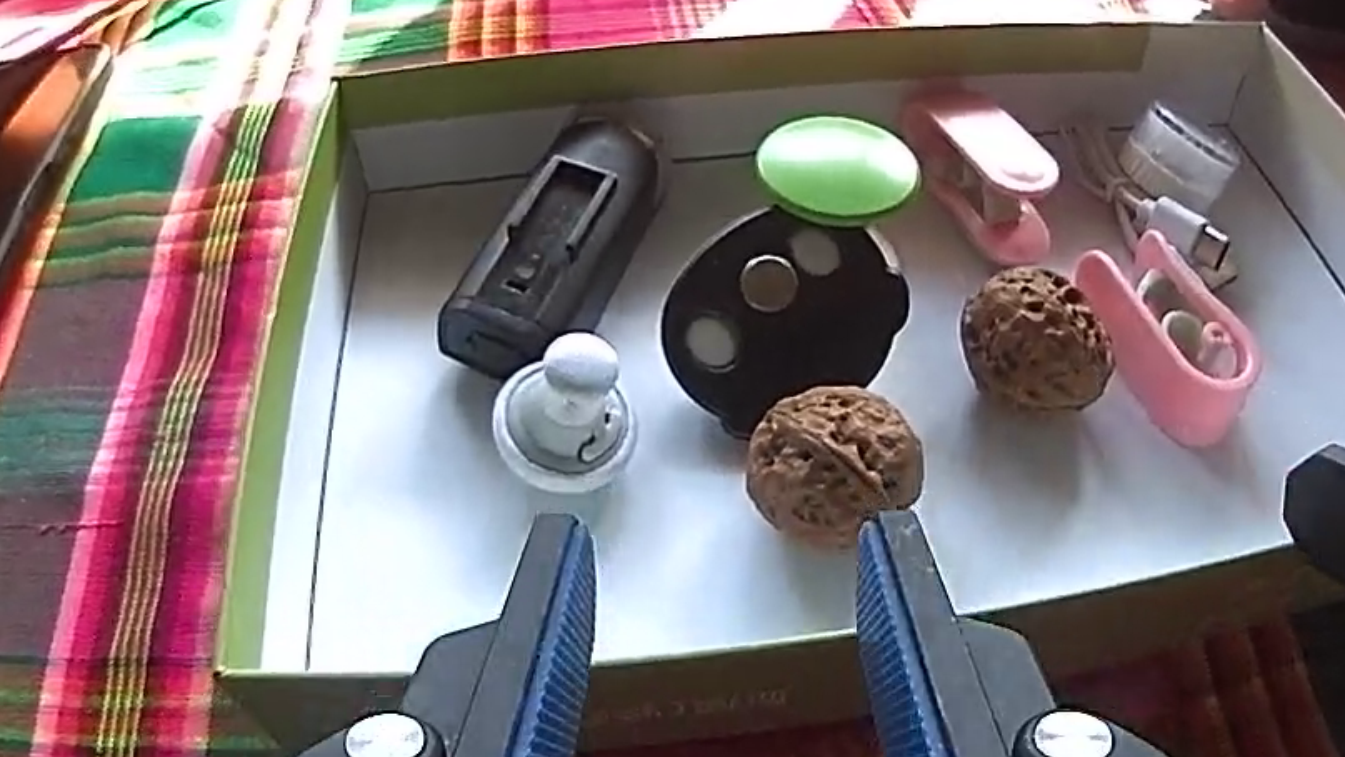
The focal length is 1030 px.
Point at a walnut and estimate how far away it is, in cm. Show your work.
Position in the image: (839, 454)
Edge pixels: (757, 506), (904, 417)
Size in the image = sqrt((904 - 757)**2 + (506 - 417)**2) = 172 px
Physical size ~ 2.8 cm
Depth = focal length * physical size / size in the image = 1030 * 2.8 / 172 = 16.8 cm
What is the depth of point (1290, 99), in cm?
23.5
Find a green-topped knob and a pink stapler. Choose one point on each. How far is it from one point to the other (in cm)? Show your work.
Green-topped knob: pixel (820, 167), depth ~ 20.3 cm
Pink stapler: pixel (987, 167), depth ~ 21.4 cm
Offset across the image ~ 3.7 cm
Depth offset = 21.4 - 20.3 = 1.1 cm
Total distance = sqrt(offset across the image**2 + depth offset**2) = sqrt(3.7**2 + 1.1**2) = 3.9 cm
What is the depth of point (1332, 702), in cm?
15.3
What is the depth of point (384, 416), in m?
0.20
